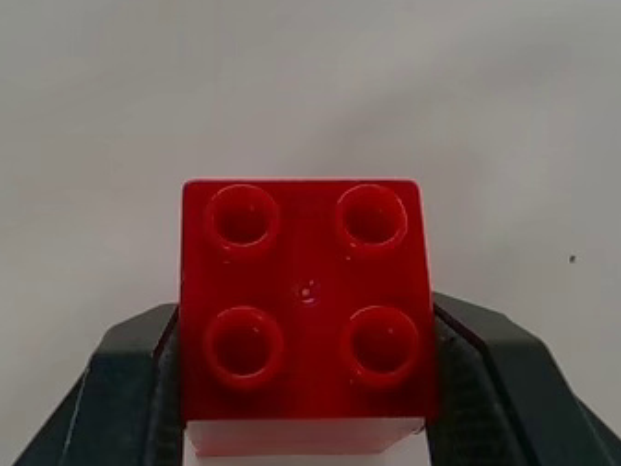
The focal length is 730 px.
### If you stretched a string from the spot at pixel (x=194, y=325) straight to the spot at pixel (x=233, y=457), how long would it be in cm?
1.8

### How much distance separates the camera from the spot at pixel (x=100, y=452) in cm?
6.4

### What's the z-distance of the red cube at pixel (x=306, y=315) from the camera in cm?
8.7

